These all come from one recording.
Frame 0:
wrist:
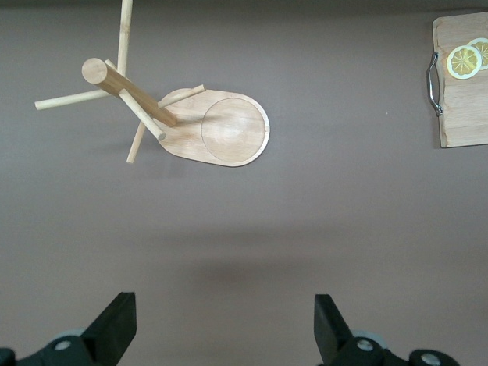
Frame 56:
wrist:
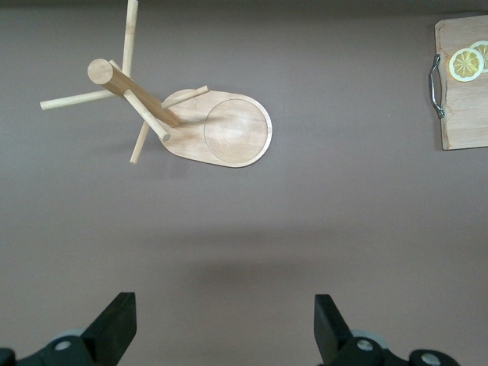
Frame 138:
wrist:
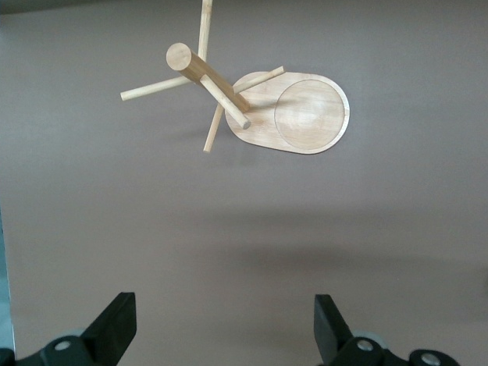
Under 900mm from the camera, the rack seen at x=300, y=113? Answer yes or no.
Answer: Yes
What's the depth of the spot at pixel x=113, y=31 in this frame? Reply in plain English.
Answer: Roughly 584mm.
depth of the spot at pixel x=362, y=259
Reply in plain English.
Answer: I'd say 530mm.
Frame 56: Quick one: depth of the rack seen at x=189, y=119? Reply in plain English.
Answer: 563mm from the camera.
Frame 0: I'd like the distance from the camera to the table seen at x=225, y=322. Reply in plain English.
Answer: 583mm, roughly.
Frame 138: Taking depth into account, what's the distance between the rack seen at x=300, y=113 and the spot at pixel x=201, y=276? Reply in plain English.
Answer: Looks like 363mm.
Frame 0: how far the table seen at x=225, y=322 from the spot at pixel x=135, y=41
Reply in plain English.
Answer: They're about 561mm apart.
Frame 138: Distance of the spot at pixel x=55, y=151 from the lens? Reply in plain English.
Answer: Estimated at 635mm.
